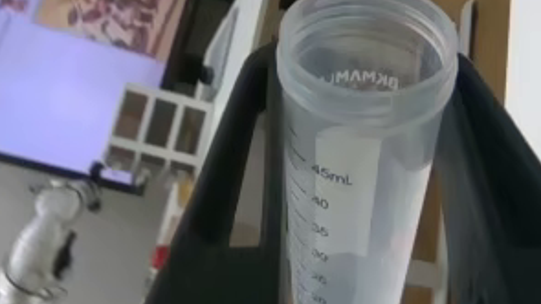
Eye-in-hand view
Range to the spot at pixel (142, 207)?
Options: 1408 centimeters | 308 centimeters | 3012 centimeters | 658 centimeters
308 centimeters
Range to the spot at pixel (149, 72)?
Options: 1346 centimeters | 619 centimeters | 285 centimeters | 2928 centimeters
285 centimeters
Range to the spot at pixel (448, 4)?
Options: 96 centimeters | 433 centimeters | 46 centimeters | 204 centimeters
204 centimeters
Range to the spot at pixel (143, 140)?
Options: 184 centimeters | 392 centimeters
184 centimeters
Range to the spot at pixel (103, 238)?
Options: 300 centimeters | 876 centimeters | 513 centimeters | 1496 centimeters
300 centimeters
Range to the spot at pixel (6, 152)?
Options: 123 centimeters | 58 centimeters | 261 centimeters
261 centimeters
